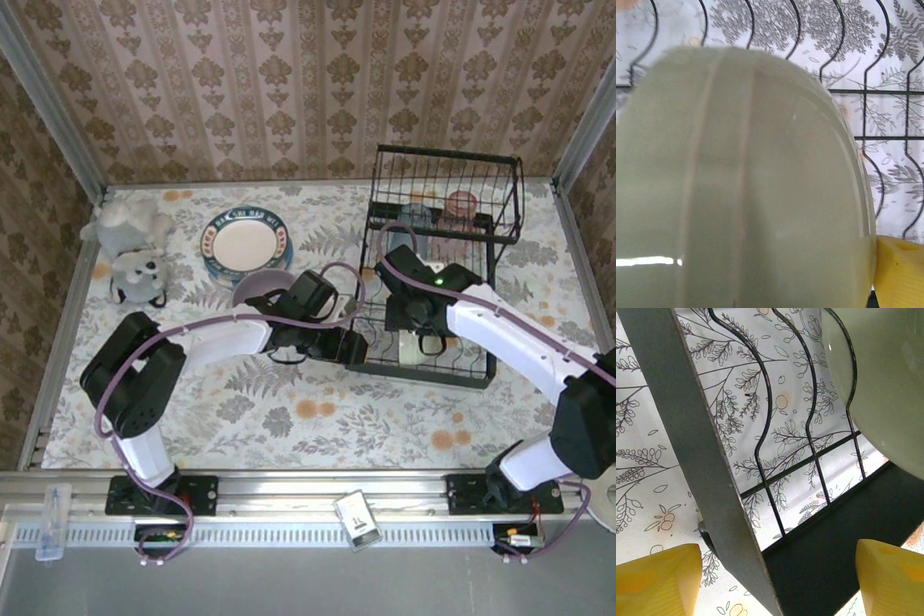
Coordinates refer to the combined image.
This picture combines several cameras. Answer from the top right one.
(1) Does the spot at pixel [883, 191] lie beyond 4 inches of the camera?
Solution: yes
(2) Depth of the spot at pixel [751, 13] from the viewer in inches?
Solution: around 8.3 inches
(3) What distance is there between the spot at pixel [839, 93] and the spot at pixel [767, 35] in inches?
Solution: around 3.1 inches
(4) Using depth, how far is the spot at pixel [883, 191] from the spot at pixel [770, 242] in inches?
Solution: around 7.4 inches
(5) Could you check which is nearer to the camera, the spot at pixel [839, 93] or the spot at pixel [837, 239]?
Solution: the spot at pixel [837, 239]
(6) Quick check: how far is the spot at pixel [751, 13] from the spot at pixel [837, 239] in inches?
Solution: around 7.9 inches
